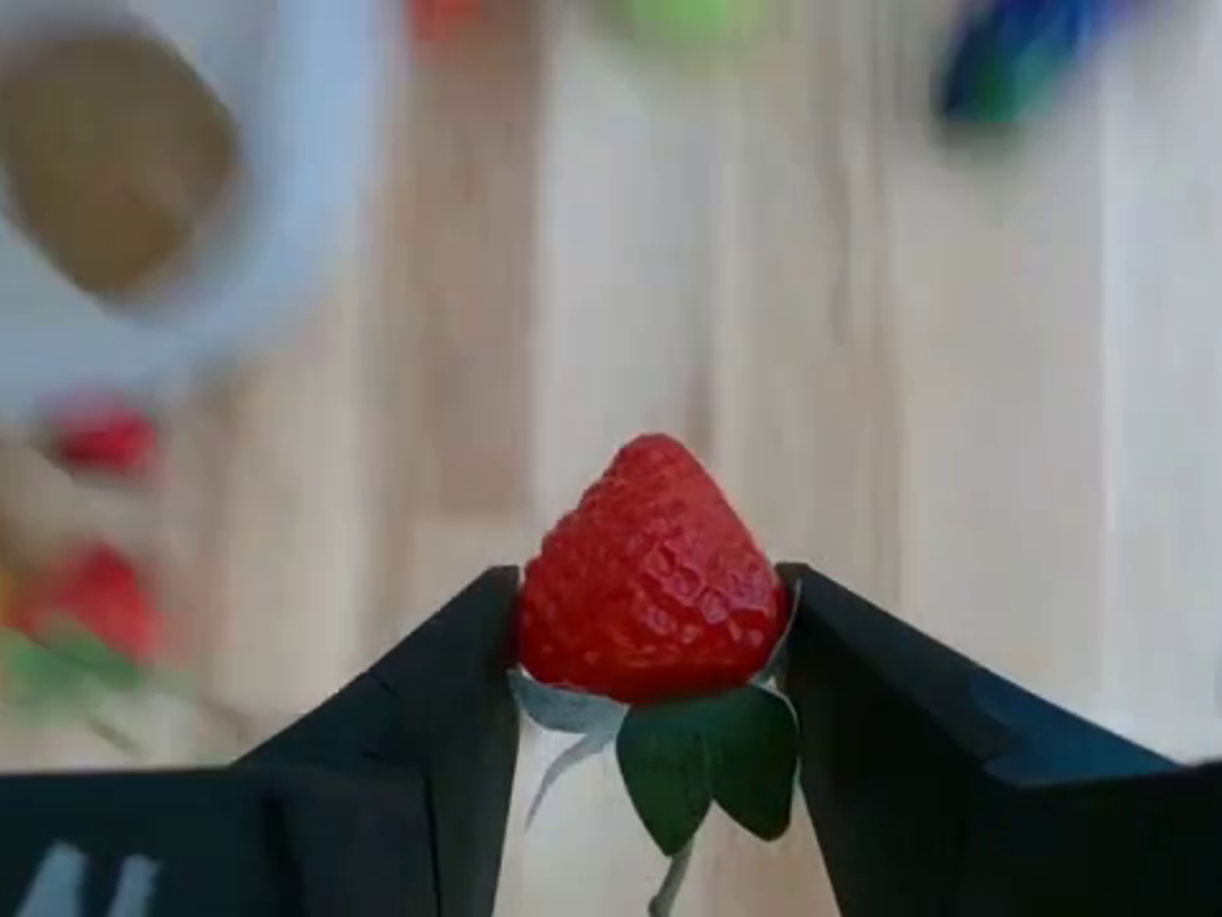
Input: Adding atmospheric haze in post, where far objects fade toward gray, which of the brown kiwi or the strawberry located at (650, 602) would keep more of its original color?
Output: The strawberry.
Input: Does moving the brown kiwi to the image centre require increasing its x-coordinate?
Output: Yes.
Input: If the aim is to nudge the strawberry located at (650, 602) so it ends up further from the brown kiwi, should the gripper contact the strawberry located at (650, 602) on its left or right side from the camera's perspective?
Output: Left.
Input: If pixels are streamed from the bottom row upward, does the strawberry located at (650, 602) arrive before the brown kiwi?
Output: Yes.
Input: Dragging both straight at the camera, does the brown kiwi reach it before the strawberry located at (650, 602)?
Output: No.
